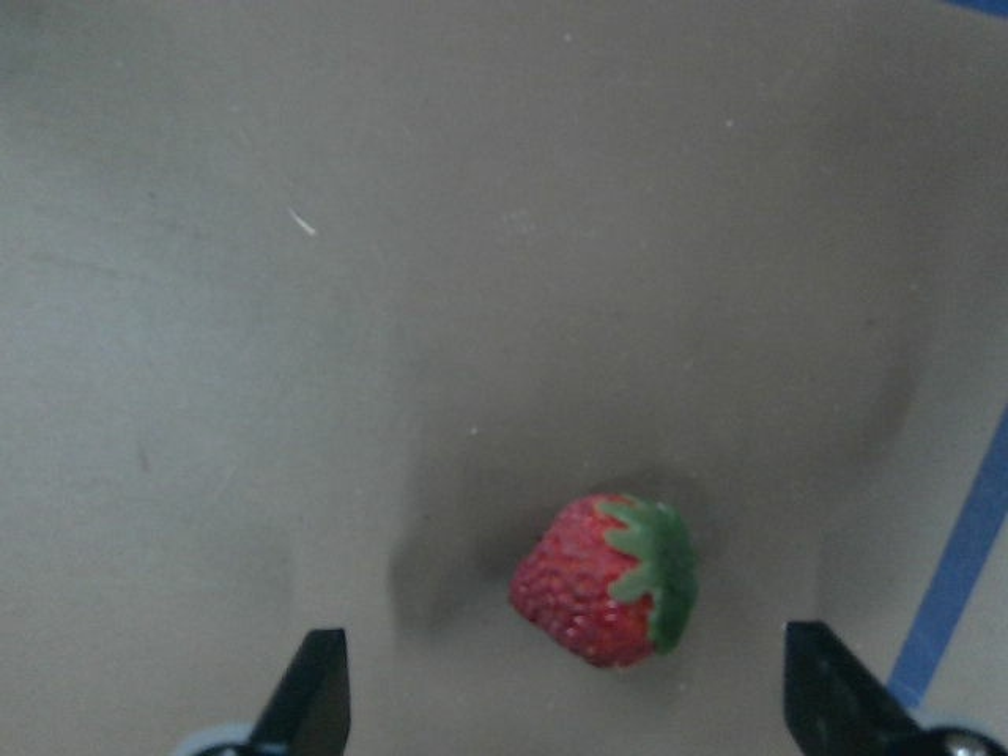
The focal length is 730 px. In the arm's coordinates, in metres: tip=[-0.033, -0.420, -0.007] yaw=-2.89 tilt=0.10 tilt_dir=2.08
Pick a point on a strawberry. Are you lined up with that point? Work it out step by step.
Strawberry: pixel (607, 581)
Where the gripper would land: (561, 639)
Offset right in the picture ≈ 0.005 m
Offset up in the picture ≈ 0.029 m
Picture right, in the arm's axes = (cos(yaw), sin(yaw)) = (cos(-2.89), sin(-2.89)) = (-0.969, -0.249)
Picture up, in the arm's axes = (-sin(yaw), cos(yaw)) = (0.249, -0.969)
Move = offset right × picture right + offset up × picture up = 0.005 × (-0.969, -0.249) + 0.029 × (0.249, -0.969) = (0.002, -0.029) m
Goal = tip + move = (-0.033, -0.420) + (0.002, -0.029) = (-0.031, -0.449) m
Distance to move = √(0.002² + (-0.029)²) = 0.029 m
Lined up (within 0.02 m)? 0.029 ≥ 0.02, so no
